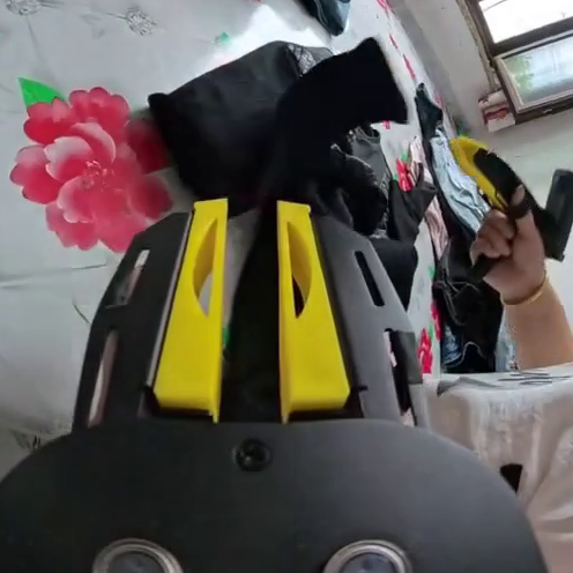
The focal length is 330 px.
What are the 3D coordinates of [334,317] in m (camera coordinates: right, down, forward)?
(0.012, 0.008, 0.084)

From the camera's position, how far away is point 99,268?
7.90 inches

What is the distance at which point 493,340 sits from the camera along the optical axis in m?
0.84

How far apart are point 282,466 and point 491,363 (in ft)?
3.34

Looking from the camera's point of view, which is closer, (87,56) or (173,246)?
(173,246)

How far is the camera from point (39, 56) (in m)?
0.15

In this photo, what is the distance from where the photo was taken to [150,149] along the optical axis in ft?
0.77

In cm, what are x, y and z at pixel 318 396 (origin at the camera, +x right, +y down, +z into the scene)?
(0.7, 2.4, 7.0)

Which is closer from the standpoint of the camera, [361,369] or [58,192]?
[361,369]

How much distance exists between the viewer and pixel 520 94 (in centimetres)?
149.2

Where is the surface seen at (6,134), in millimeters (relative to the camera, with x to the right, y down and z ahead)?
(-185, -88, 145)

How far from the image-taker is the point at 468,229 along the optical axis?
901 mm

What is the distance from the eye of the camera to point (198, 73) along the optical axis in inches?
10.70

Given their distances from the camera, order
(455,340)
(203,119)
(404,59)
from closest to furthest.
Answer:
(203,119) → (455,340) → (404,59)

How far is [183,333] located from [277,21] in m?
0.53

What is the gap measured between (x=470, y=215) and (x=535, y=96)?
1.38 m

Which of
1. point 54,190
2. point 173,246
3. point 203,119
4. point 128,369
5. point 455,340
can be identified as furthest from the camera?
point 455,340

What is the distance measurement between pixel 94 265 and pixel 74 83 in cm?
14.2

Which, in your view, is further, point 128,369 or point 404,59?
point 404,59

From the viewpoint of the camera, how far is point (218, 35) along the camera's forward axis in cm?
29.7

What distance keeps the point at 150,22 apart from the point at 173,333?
1.050 ft

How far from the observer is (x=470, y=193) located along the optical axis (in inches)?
38.14

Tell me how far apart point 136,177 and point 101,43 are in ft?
0.41
